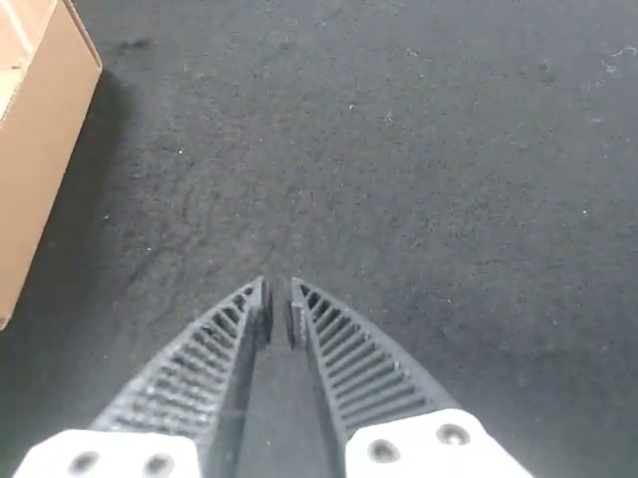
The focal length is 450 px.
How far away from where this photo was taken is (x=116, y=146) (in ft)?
0.773

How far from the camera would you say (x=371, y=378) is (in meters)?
0.094

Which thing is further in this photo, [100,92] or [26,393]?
[100,92]

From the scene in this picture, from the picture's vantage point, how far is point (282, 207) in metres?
0.216

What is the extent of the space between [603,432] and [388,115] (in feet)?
0.555

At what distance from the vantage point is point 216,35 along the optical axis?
269 millimetres

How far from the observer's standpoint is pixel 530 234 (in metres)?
0.206

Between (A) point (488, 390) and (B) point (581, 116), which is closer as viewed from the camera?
(A) point (488, 390)

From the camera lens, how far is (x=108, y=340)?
191 mm

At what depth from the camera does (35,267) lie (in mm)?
208

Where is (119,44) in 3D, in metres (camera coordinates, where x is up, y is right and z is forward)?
(0.113, -0.115, 0.268)

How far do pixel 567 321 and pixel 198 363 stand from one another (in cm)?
15.9

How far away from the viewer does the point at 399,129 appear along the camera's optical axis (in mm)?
234

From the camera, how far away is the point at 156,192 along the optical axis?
22.2 cm

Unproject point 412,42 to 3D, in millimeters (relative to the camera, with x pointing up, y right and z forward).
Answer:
(111, 57, 261)

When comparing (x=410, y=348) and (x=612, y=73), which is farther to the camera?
(x=612, y=73)

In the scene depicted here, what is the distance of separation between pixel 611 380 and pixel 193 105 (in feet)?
0.764

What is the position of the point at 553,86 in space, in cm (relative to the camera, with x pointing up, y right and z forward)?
(8.0, 12.9, 24.2)

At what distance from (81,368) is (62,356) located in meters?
0.011

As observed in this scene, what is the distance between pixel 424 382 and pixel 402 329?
0.325ft

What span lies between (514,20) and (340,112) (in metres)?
0.122
